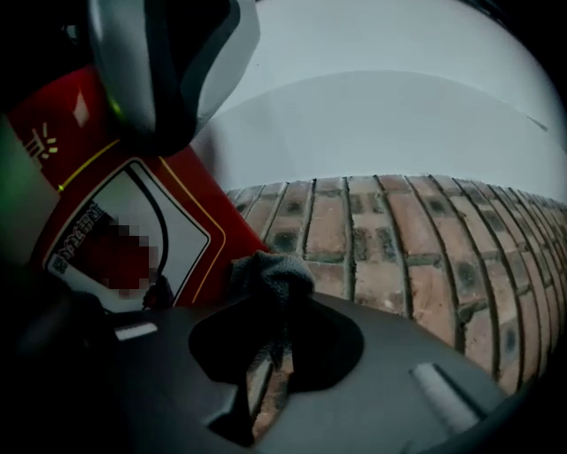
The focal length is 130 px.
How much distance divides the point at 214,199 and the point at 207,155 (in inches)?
12.18

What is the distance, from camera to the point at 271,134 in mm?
230

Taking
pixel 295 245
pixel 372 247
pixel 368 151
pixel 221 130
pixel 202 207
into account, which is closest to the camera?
pixel 202 207

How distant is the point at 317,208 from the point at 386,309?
0.159 m

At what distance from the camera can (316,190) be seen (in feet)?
0.791

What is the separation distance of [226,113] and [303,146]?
0.176 m

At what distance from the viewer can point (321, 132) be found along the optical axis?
206mm

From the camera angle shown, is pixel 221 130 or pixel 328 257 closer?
pixel 328 257

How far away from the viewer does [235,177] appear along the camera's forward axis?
330 millimetres

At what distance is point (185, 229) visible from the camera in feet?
0.206

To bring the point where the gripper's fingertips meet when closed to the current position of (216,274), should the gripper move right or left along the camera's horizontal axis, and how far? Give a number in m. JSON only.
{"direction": "left", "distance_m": 0.037}

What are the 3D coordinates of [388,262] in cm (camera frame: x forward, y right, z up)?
(11.8, 11.3, -4.2)

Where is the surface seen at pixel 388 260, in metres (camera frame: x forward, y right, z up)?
(0.120, 0.114, -0.040)

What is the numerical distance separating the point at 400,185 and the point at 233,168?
356 mm

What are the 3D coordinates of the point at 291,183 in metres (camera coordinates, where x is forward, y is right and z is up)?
(0.282, 0.021, 0.084)

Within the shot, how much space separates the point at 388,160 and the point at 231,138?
1.047 ft

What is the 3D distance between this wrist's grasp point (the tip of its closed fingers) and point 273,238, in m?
0.094

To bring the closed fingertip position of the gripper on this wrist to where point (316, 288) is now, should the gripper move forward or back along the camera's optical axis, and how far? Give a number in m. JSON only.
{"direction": "forward", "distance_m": 0.022}

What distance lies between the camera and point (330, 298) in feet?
0.262

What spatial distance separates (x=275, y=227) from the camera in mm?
209

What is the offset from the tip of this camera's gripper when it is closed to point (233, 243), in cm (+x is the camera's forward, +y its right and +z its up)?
(-1.1, -2.9, 3.8)

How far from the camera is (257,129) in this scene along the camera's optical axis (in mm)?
229

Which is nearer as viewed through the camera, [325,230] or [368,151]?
[325,230]

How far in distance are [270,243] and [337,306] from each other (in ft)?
0.440

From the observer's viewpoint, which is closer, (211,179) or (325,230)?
(211,179)

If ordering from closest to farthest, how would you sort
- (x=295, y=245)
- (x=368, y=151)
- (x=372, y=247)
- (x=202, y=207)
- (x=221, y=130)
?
(x=202, y=207), (x=372, y=247), (x=295, y=245), (x=368, y=151), (x=221, y=130)

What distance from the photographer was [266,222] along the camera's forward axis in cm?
22.4
